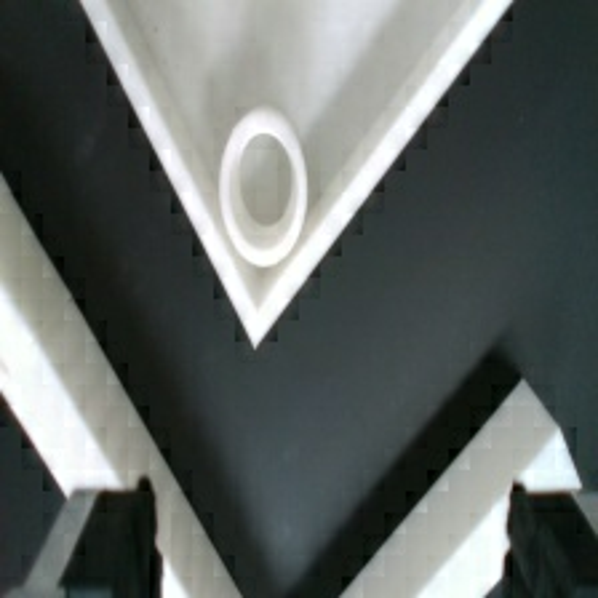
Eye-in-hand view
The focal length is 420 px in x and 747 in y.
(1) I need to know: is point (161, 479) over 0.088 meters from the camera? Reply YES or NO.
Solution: YES
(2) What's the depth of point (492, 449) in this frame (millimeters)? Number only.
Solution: 196
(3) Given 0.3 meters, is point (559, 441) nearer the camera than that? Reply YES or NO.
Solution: YES
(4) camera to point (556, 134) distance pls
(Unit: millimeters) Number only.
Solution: 183
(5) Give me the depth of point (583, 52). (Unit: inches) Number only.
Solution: 7
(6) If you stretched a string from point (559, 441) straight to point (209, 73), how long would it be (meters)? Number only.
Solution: 0.17
